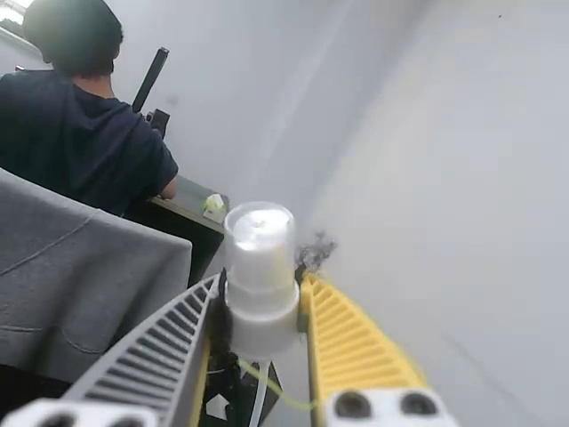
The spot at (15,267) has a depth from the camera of 0.69 m.
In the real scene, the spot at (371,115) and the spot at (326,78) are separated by 0.53 m, point to point.
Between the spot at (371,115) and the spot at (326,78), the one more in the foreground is the spot at (371,115).
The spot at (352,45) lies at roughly 2.20 m from the camera.
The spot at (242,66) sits 2.36 m from the camera.
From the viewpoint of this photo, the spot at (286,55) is 2.38 m away.
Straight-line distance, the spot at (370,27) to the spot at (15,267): 2.05 m.
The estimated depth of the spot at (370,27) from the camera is 2.15 m.
